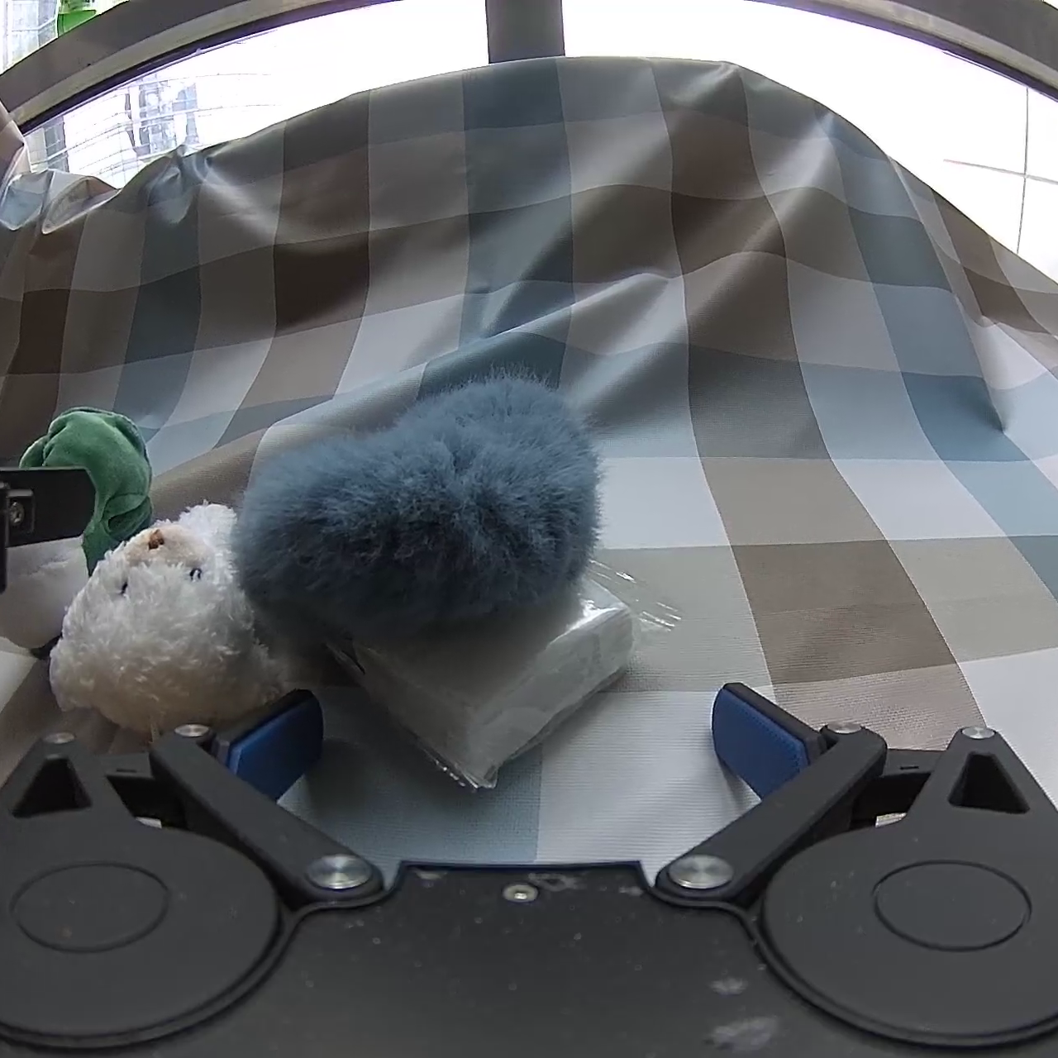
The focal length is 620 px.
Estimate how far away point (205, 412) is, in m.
0.314
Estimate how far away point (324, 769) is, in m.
0.139
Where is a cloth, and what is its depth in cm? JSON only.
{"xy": [886, 468], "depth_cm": 23.7}
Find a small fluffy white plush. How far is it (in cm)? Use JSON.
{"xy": [160, 647], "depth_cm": 12.9}
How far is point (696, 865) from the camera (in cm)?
6.2
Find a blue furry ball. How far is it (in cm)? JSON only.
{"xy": [459, 512], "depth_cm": 12.2}
